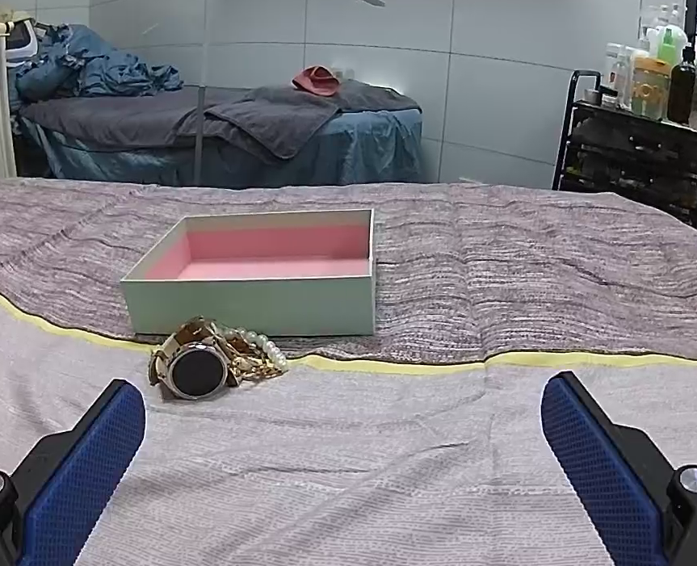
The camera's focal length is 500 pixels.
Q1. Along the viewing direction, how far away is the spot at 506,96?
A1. 55.6 in

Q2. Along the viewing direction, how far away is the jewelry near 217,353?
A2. 12.2 in

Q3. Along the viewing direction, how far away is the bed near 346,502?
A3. 8.8 in

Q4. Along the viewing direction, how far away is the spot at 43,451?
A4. 3.1 in

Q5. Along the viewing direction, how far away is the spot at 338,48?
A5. 65.5 in

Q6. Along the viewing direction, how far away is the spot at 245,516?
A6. 8.6 in

